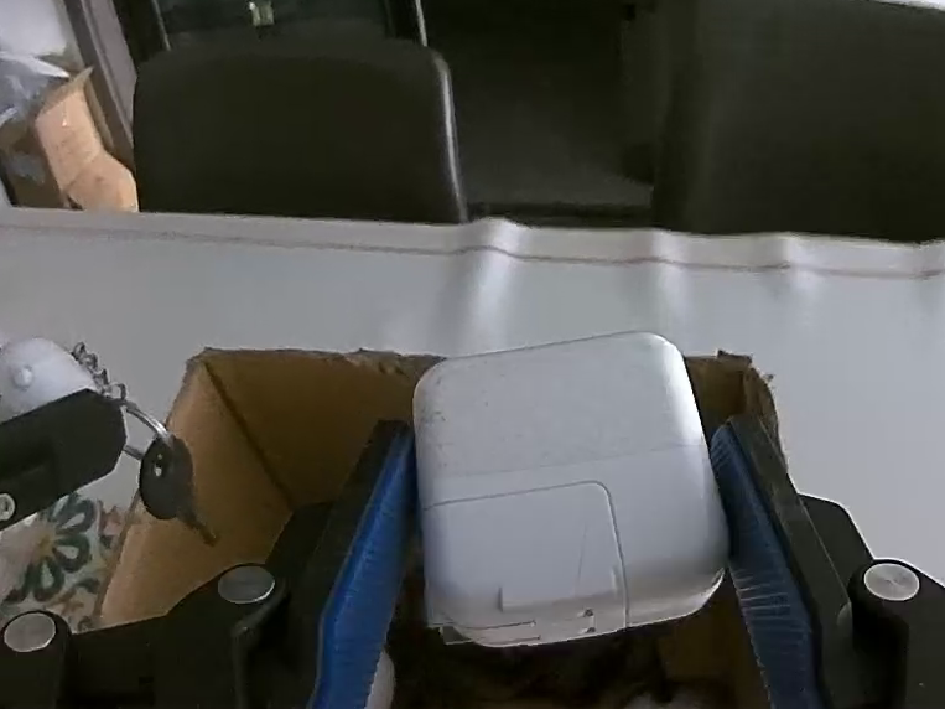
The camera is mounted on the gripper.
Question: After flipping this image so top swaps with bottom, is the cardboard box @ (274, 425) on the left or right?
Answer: left

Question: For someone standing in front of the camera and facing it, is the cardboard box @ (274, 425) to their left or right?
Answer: right

